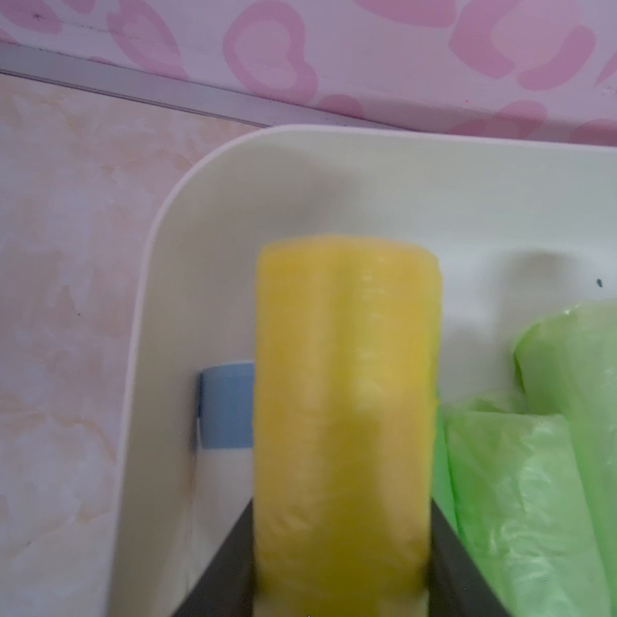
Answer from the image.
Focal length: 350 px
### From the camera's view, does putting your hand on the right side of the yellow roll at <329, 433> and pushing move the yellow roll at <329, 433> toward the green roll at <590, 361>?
No.

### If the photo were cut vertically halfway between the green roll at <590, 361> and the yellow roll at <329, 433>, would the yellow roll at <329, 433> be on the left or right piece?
Left.

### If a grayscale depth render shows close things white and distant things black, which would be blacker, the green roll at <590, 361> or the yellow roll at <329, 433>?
The green roll.

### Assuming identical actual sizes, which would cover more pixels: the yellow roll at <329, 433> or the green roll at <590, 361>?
The yellow roll.

